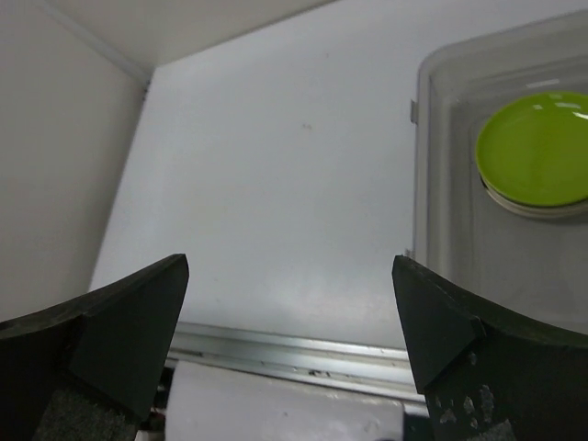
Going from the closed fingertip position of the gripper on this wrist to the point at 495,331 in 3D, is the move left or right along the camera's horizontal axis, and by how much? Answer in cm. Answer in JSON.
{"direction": "right", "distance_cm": 4.6}

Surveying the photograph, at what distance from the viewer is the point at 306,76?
74.1 centimetres

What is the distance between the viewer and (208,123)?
0.843 m

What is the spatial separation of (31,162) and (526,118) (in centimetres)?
97.4

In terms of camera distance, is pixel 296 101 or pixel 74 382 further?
pixel 296 101

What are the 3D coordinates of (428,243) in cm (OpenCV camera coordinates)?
(15.3, 3.0, 43.6)

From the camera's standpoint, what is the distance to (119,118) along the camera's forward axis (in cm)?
101.6

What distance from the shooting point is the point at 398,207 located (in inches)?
21.76

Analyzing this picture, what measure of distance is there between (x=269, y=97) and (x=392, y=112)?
0.936 ft

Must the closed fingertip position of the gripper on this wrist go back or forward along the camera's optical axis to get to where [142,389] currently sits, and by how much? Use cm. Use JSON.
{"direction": "back", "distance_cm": 3.9}

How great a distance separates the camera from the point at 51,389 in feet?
0.232

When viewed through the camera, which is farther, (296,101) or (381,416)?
(296,101)

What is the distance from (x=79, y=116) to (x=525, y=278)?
1.029m

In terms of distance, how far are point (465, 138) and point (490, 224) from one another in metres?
0.140

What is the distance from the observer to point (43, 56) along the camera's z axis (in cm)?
85.5

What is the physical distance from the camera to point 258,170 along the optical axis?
71.7 centimetres

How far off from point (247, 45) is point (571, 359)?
94.8 cm

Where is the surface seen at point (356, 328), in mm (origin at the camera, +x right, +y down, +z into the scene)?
(80, 160, 523)

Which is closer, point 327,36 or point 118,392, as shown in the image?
point 118,392

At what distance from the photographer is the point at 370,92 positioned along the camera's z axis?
0.651 metres

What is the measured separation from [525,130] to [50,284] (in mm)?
982

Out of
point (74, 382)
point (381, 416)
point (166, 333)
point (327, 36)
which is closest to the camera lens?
point (74, 382)

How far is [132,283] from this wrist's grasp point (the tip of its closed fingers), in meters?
0.061

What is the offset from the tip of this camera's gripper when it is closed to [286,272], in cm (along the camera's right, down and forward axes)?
(-2.1, 7.3, 46.1)

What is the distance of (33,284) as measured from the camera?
799 millimetres

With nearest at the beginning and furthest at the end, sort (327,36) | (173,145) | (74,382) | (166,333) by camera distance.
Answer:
(74,382) < (166,333) < (327,36) < (173,145)

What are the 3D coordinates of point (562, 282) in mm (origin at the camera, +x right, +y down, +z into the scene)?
(309, 77, 423)
